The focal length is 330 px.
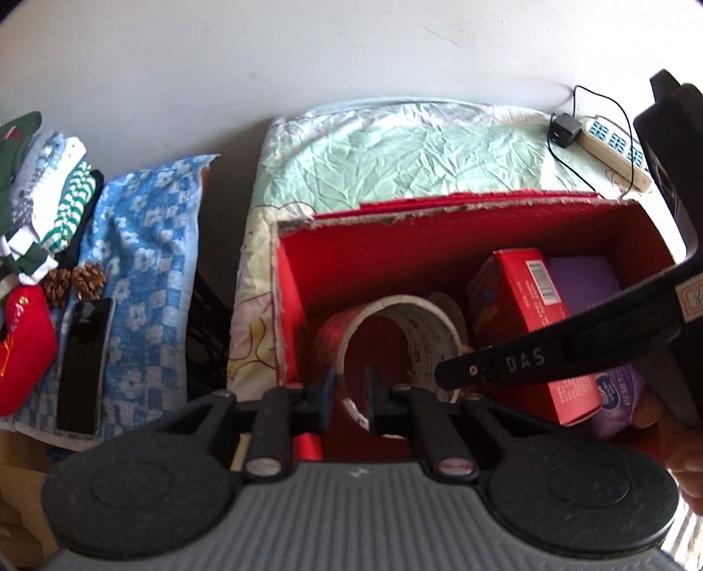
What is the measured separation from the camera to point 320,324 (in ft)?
0.899

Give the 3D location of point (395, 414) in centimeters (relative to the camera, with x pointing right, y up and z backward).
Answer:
(1.0, -3.7, -9.3)

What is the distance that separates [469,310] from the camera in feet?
0.870

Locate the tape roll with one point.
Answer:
[397,351]

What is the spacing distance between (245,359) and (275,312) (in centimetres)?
14.7

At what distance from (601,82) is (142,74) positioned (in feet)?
2.624

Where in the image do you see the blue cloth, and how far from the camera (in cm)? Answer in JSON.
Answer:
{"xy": [145, 245], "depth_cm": 34.7}

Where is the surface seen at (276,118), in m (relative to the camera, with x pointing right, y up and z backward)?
(-0.139, 0.279, -0.461)

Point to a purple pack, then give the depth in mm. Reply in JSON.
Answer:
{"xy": [615, 387], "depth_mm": 182}

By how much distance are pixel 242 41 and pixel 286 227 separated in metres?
0.387

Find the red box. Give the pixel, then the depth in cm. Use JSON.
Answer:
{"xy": [439, 224], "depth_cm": 19.3}

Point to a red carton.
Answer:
[541, 321]

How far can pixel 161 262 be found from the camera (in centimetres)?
33.5

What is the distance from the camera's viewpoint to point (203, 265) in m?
0.699

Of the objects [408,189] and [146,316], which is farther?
[408,189]

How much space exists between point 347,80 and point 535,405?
0.484 m

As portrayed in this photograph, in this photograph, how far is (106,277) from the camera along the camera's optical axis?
0.326m

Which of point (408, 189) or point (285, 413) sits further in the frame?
point (408, 189)

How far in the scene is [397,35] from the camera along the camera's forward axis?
363 mm

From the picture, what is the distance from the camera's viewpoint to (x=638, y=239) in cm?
20.4

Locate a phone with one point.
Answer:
(83, 364)

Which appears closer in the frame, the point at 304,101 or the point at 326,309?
the point at 326,309

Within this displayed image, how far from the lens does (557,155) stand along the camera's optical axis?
42.1 cm
